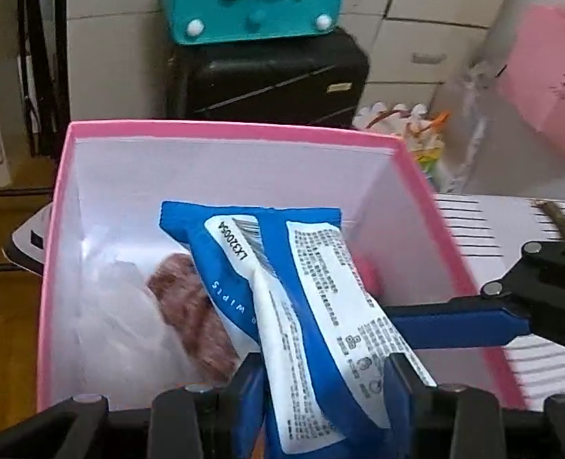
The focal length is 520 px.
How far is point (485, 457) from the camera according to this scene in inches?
2.78

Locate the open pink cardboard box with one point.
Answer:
[222, 134]

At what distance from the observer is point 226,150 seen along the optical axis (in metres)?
0.290

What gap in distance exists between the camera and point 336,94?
0.889 meters

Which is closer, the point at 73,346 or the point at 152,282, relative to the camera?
the point at 73,346

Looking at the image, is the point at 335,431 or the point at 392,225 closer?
the point at 335,431

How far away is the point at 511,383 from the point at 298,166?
0.174 m

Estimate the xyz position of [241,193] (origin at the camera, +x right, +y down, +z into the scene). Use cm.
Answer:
(-2.5, -2.2, 31.5)

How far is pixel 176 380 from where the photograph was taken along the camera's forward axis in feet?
0.856

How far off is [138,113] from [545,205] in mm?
823

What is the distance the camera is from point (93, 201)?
0.975ft

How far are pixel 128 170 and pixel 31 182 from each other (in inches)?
41.39

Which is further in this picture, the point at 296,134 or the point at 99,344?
the point at 296,134

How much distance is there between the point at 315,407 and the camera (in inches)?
5.79

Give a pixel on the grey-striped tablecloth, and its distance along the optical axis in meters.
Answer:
(560, 365), 0.348 meters

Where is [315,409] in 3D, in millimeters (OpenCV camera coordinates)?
(9, 54, 146)

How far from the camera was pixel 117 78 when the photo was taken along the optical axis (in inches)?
37.04

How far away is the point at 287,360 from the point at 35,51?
1140 millimetres

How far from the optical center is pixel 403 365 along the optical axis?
13.1 centimetres
